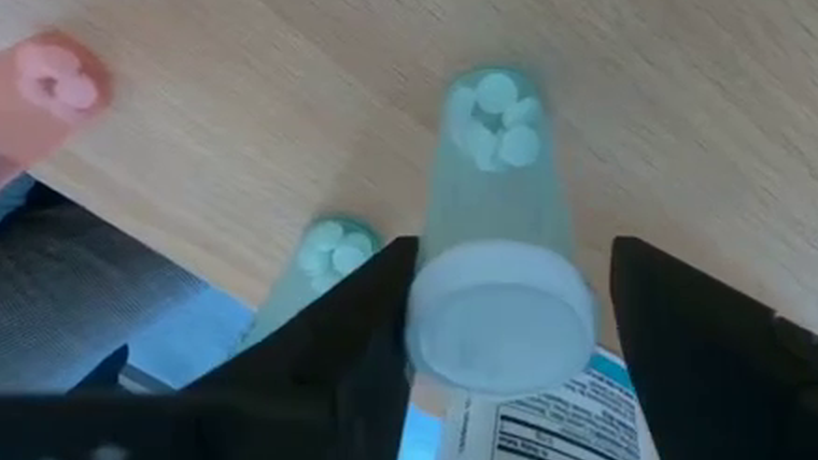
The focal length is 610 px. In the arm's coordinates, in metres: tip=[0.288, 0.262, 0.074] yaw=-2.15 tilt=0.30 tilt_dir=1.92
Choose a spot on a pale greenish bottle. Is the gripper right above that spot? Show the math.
Pale greenish bottle: pixel (495, 219)
Where the gripper would land: (529, 256)
Error right in the image ≈ -0.005 m
Error up in the image ≈ 0.020 m
Image right, in the arm's axes = (cos(yaw), sin(yaw)) = (cos(-2.15), sin(-2.15)) = (-0.547, -0.837)
Image up, in the arm's axes = (-sin(yaw), cos(yaw)) = (0.837, -0.547)
Move = error right × image right + error up × image up = -0.005 × (-0.547, -0.837) + 0.020 × (0.837, -0.547) = (0.019, -0.007) m
New position = tip + move = (0.288, 0.262) + (0.019, -0.007) = (0.307, 0.255) m
Distance to move = √(0.019² + (-0.007)²) = 0.02025 m
Lined up (within 0.02 m)? 0.02025 ≥ 0.02, so no
